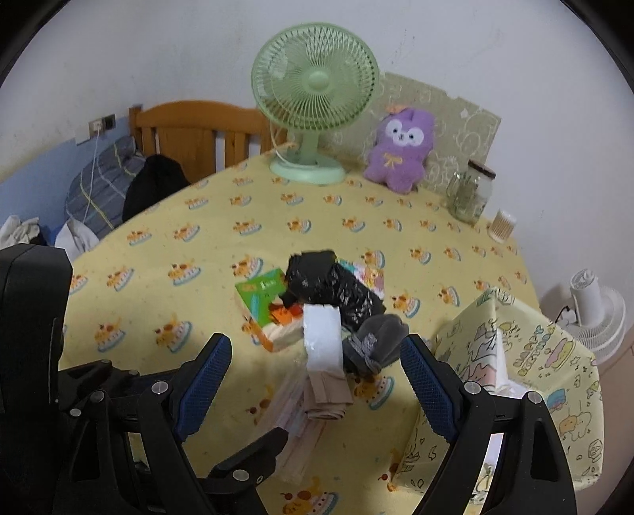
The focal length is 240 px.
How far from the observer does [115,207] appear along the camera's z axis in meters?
0.64

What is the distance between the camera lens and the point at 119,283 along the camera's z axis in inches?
8.70

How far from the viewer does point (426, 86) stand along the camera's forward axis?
0.42 meters

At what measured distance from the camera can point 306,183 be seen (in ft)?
1.54

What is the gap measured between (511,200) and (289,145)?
653 millimetres

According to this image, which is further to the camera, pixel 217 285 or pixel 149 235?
pixel 149 235

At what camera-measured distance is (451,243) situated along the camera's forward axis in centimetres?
39.8

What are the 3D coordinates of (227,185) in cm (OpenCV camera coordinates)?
(-16.4, -16.2, 42.0)

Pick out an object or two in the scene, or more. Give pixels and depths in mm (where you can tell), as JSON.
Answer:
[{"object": "white fan", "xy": [594, 313]}, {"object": "beige folded cloth", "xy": [327, 392], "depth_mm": 148}, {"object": "green fan", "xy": [315, 103], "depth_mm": 331}, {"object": "yellow patterned storage box", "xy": [507, 380]}, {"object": "purple plush", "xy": [400, 151], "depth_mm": 470}, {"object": "black plastic-wrapped roll", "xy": [333, 281], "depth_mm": 216}]

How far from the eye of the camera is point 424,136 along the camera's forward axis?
0.45 metres

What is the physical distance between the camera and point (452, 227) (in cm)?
44.6

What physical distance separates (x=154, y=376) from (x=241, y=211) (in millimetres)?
287

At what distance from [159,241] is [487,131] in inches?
28.34

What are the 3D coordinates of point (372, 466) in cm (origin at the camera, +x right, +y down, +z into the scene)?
(4.4, 15.1, 14.0)

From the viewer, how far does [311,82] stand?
29.9 centimetres

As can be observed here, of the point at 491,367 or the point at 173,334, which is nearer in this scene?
the point at 491,367

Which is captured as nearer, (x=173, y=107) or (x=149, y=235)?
(x=149, y=235)

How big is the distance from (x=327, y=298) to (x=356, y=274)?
0.207ft
